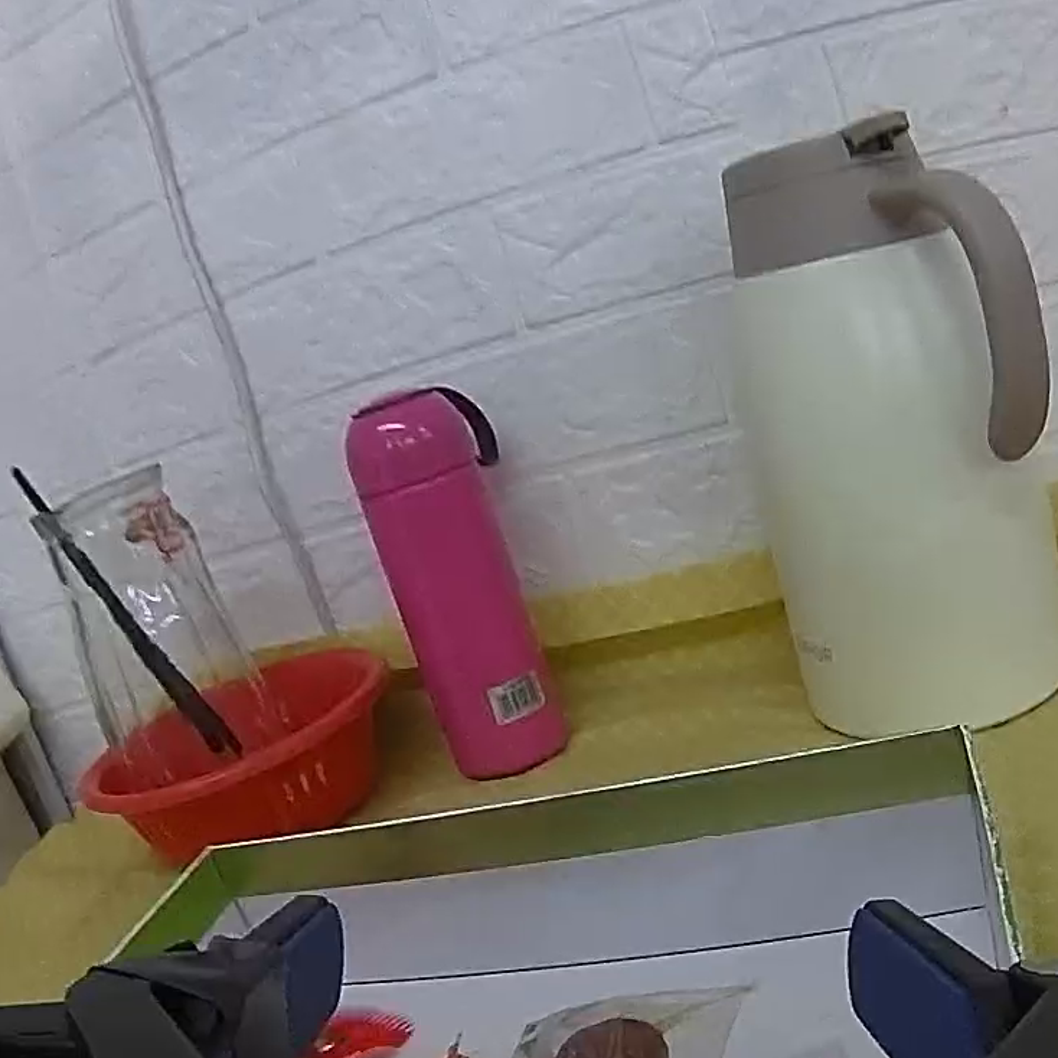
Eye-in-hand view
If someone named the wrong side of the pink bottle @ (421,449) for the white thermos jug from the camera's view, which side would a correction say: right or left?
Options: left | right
right
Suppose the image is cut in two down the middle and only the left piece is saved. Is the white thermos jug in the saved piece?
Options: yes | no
no
